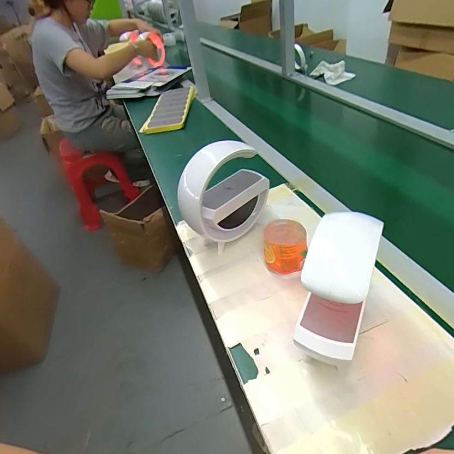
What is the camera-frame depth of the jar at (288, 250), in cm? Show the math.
Edges: (285, 218), (285, 275)
Actual span parallel to the image plane ≈ 8.3 cm
Span in pixels = 275 − 218 = 57 px
Focal length ≈ 310 px
Distance from the camera = focal length × actual span / span in pixels = 310 × 8.3 / 57 = 45.1 cm
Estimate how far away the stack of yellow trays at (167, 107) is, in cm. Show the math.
Edges: (139, 132), (194, 86)
Actual span parallel to the image plane ≈ 24.4 cm
Span in pixels = √((194 − 139)² + (132 − 86)²) = 72 px
Distance from the camera = focal length × actual span / span in pixels = 310 × 24.4 / 72 = 105.1 cm
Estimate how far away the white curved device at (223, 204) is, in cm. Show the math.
Edges: (185, 222), (256, 151)
Actual span parallel to the image plane ≈ 15.8 cm
Span in pixels = √((256 − 185)² + (222 − 151)²) = 100 px
Distance from the camera = focal length × actual span / span in pixels = 310 × 15.8 / 100 = 49.0 cm
